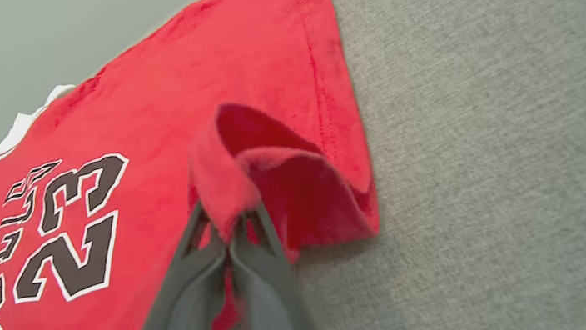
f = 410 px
Say whether the point at (171,190) is located less than 41 centimeters from the camera that shot this. True or false?
=> true
Say whether the point at (505,61) is located less than 25 centimeters from the camera that shot this. True or false?
=> true
Say whether the point at (513,181) is located less than 7.4 centimeters from the camera that shot this. True or false?
=> false
Say whether the point at (506,261) is located less than 8 centimeters from the camera that shot this. True or false?
=> false
Say whether the point at (563,119) is located less than 30 centimeters from the camera that shot this. True or false?
=> true
